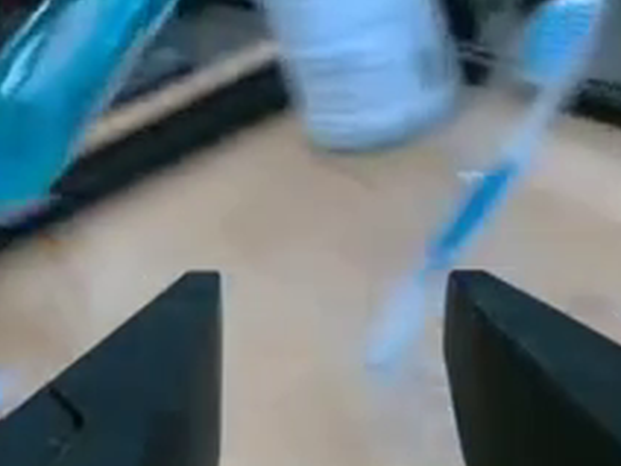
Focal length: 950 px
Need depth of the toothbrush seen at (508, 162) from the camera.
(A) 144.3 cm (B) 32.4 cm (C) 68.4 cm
B

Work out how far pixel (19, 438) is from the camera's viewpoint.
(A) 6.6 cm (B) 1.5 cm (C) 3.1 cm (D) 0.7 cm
A

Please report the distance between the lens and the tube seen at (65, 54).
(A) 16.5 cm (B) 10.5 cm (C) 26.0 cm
A

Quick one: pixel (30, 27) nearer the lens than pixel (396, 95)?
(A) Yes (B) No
A

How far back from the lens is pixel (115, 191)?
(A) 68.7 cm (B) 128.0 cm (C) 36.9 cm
A

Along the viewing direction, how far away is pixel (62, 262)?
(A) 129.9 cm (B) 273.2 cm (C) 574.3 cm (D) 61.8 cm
D

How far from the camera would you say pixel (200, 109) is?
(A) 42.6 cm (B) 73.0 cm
B

